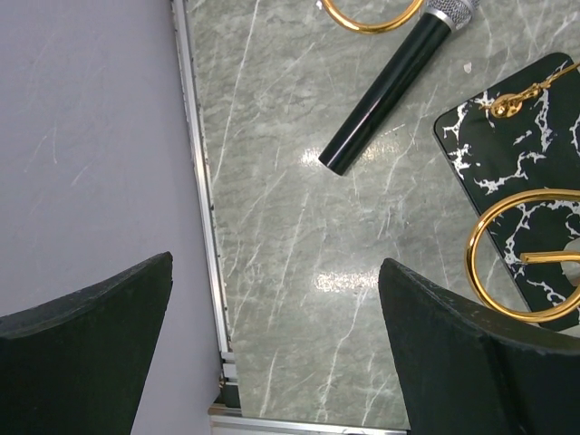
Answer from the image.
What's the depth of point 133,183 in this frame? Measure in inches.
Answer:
It's about 15.7 inches away.
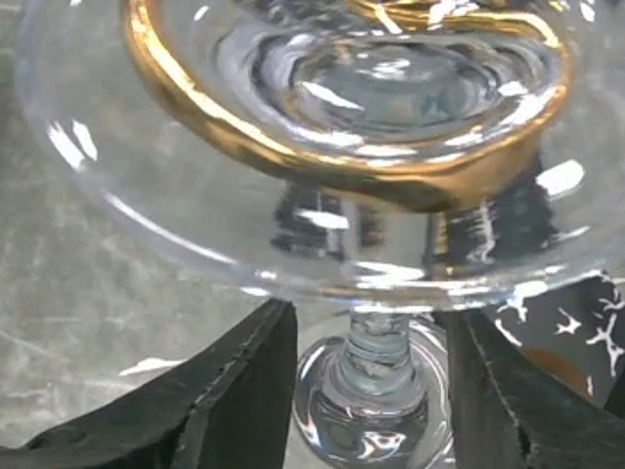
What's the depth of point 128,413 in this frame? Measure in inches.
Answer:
It's about 3.5 inches away.
